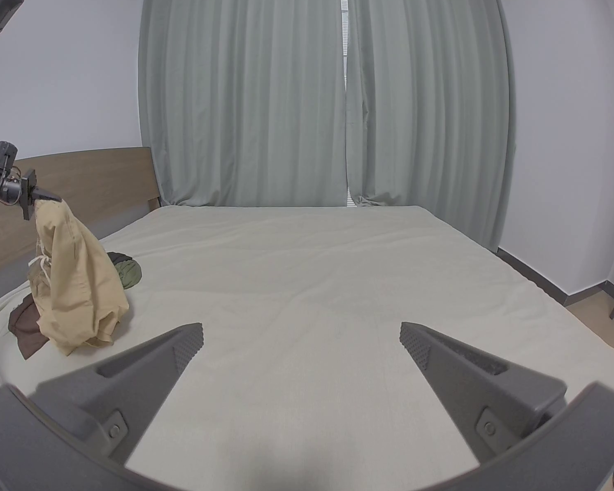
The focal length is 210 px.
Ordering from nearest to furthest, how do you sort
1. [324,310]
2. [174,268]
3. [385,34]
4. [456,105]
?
[324,310]
[174,268]
[385,34]
[456,105]

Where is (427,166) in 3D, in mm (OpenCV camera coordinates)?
(849, -531, 1305)

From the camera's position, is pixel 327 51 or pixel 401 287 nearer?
pixel 401 287

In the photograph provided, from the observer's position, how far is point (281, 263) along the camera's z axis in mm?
733

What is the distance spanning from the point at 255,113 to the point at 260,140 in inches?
7.15

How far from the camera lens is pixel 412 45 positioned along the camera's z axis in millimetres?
934

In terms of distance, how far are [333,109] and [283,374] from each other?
54.19 inches

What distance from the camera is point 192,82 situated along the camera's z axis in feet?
3.56

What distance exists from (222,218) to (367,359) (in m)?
1.10

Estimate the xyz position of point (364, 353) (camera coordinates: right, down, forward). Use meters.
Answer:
(0.113, 0.214, 0.399)

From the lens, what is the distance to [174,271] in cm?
66.2

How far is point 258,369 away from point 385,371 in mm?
232

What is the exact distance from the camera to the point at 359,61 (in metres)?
1.02

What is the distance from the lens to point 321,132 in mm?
1251

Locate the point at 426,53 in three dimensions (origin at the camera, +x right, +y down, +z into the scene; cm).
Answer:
(80.7, -122.9, 94.8)

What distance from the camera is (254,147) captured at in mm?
1311

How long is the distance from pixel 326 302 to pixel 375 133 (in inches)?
45.34

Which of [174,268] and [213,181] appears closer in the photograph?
[174,268]

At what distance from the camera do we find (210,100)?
1172 mm

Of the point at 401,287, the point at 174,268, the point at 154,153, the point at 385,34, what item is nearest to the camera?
the point at 401,287

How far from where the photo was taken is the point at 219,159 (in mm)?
1317

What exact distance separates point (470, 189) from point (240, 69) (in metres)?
1.83

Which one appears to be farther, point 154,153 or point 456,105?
point 154,153
